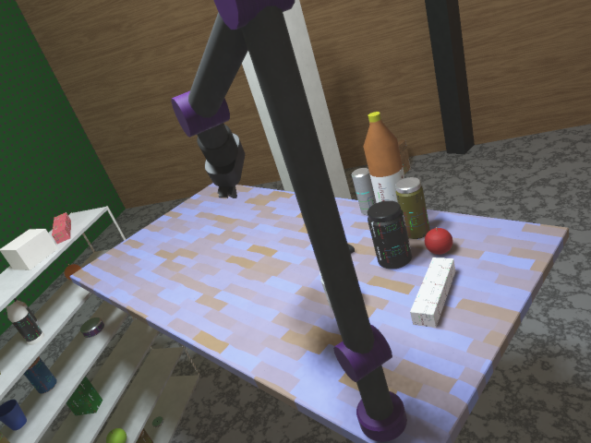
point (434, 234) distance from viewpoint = 1.10 meters.
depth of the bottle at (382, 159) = 1.19 meters.
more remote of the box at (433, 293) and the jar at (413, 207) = The jar.
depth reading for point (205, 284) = 1.31 meters.
